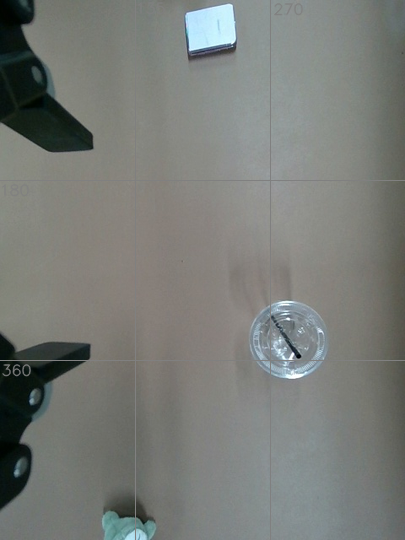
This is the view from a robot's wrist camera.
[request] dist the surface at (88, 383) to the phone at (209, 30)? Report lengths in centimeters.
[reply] 66.3cm.
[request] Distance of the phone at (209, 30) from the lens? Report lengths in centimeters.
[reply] 57.1cm.
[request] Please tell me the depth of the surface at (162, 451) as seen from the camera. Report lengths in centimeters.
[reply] 56.4cm.
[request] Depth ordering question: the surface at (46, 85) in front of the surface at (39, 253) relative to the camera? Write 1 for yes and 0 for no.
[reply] 1
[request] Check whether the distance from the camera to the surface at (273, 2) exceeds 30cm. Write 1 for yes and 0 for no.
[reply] 1
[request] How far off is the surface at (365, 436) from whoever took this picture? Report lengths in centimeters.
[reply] 52.6cm.
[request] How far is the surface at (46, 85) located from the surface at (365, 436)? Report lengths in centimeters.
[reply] 62.1cm.
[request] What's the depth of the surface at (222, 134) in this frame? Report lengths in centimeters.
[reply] 57.4cm.
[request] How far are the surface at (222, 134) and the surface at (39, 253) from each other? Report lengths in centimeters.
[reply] 40.1cm.
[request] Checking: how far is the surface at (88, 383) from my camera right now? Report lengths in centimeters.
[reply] 58.5cm.
